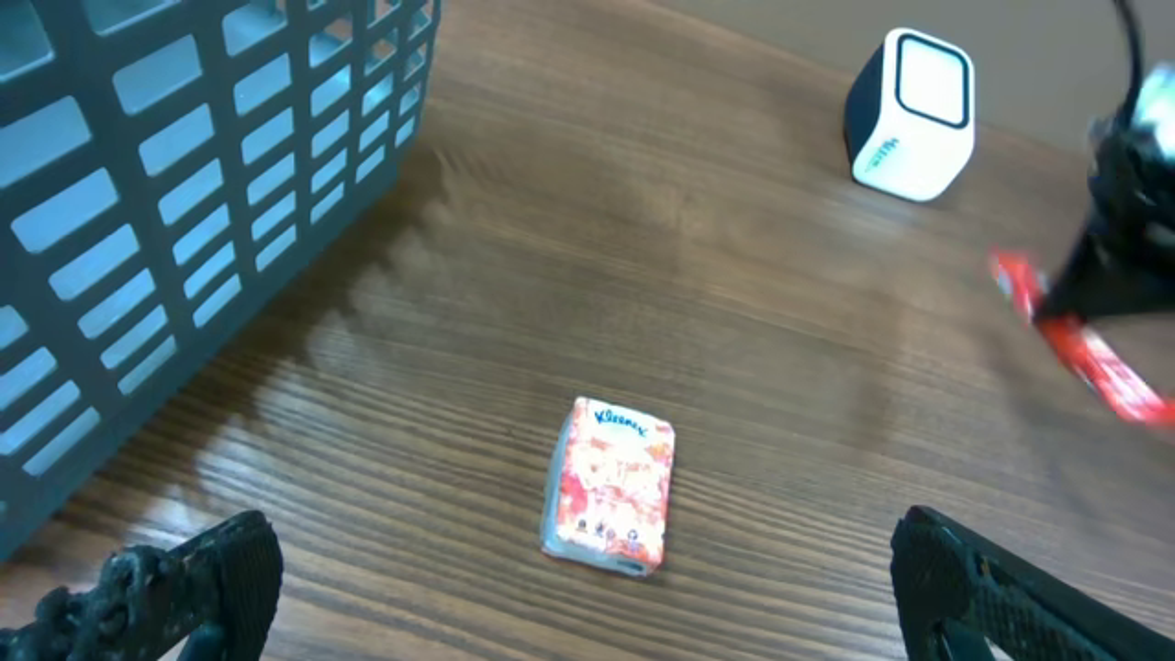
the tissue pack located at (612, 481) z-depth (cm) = 27.4
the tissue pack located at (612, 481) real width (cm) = 5.6
